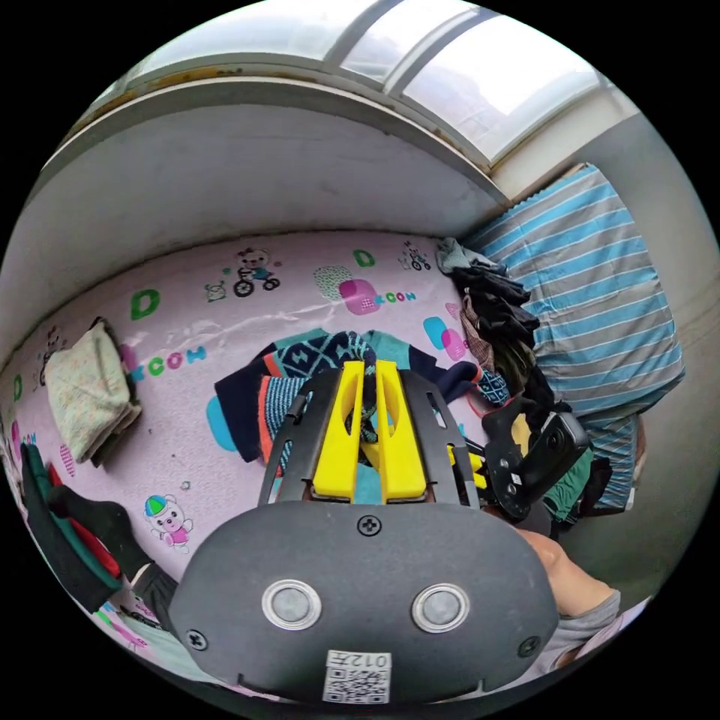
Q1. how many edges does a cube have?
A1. A cube has 12 edges.

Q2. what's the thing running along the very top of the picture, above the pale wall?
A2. It's a window with several panes.

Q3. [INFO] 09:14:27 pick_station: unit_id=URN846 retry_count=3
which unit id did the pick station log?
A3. The logged unit id is URN846.

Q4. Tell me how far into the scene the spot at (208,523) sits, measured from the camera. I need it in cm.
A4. I'd estimate 31.6 centimetres.

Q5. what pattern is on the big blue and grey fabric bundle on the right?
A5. It has stripes in blue and grey with thin white lines.

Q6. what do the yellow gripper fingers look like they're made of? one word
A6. Plastic

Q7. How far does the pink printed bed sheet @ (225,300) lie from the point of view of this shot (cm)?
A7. Its depth is about 48.1 centimetres.

